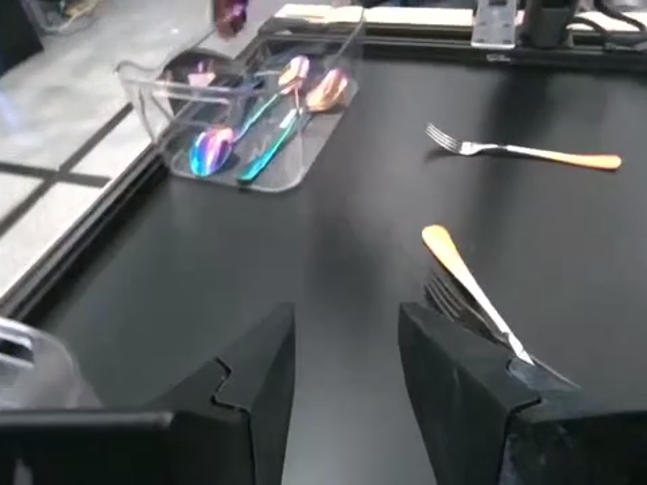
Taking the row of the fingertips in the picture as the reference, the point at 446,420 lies below it.
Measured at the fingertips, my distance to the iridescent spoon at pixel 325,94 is 397 mm.
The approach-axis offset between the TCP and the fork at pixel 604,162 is 294 mm.
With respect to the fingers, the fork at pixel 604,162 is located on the right.
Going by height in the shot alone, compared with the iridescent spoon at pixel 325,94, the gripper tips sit lower.
